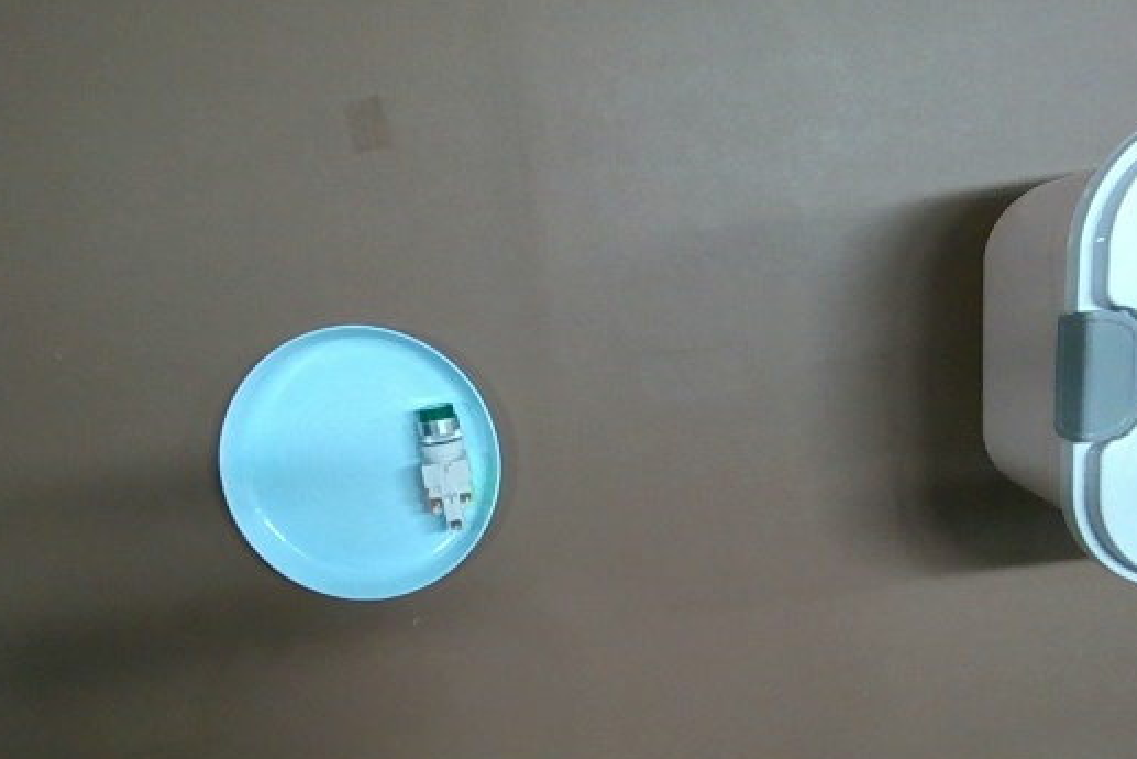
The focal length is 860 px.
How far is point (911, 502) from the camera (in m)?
0.58
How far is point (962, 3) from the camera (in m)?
0.51
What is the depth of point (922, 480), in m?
0.58
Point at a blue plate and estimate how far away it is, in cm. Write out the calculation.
Position in the image: (317, 447)
Edges: (221, 463), (500, 463)
Size in the image = 500 - 221 = 279 px
Actual size ≈ 18.5 cm
Depth = focal length · actual size / size in the image = 860 · 18.5 / 279 = 57.0 cm
